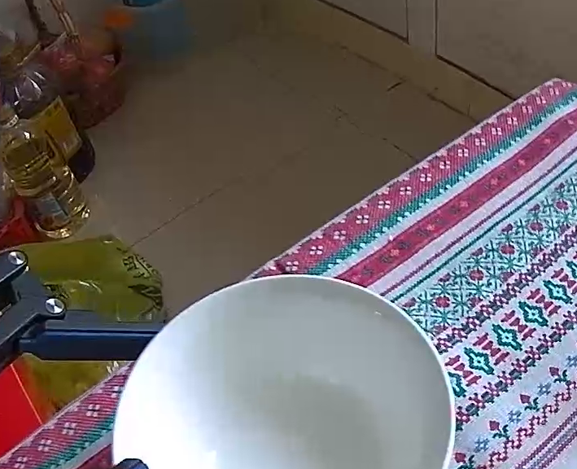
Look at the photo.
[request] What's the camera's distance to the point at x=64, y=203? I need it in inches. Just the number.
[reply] 43.2
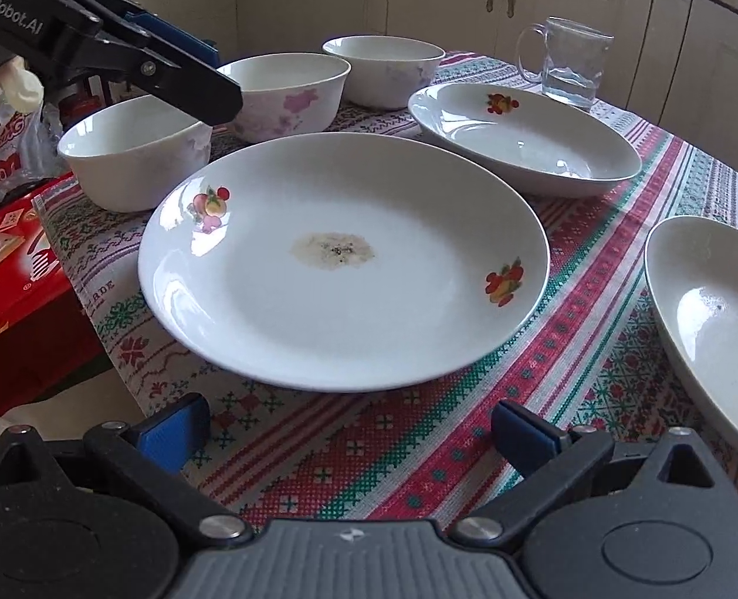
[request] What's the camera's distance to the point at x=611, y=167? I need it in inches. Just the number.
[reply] 11.4
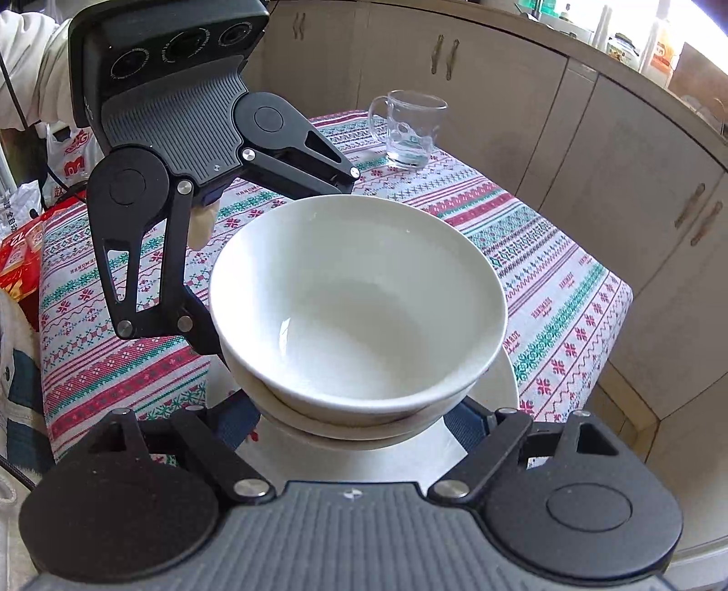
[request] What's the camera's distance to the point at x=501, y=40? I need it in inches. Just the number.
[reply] 24.8
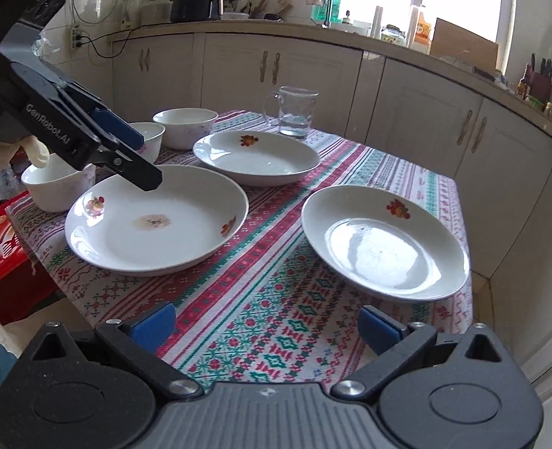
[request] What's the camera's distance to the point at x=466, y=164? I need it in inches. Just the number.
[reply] 34.2
